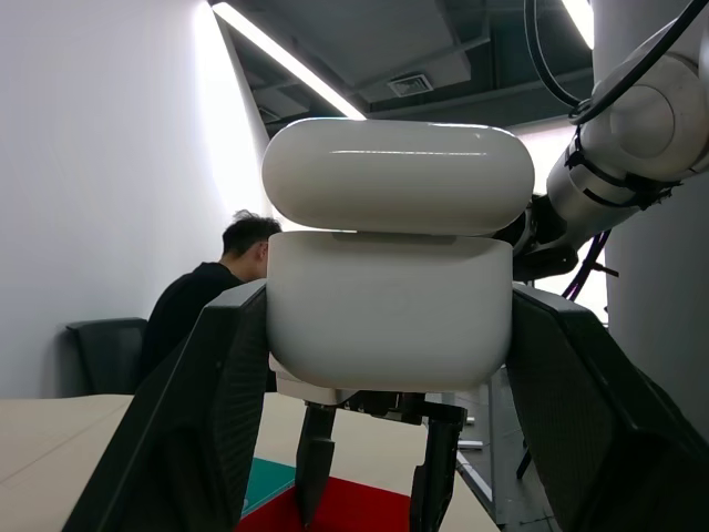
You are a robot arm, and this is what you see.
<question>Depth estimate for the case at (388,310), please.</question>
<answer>~85mm</answer>
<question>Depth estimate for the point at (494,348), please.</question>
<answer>~85mm</answer>
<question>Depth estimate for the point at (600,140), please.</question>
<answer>~270mm</answer>
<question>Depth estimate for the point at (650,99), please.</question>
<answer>~241mm</answer>
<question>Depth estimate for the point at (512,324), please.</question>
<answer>~91mm</answer>
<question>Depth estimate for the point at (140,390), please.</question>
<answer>~65mm</answer>
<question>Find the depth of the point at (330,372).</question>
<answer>~86mm</answer>
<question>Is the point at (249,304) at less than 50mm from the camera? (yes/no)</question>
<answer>No</answer>
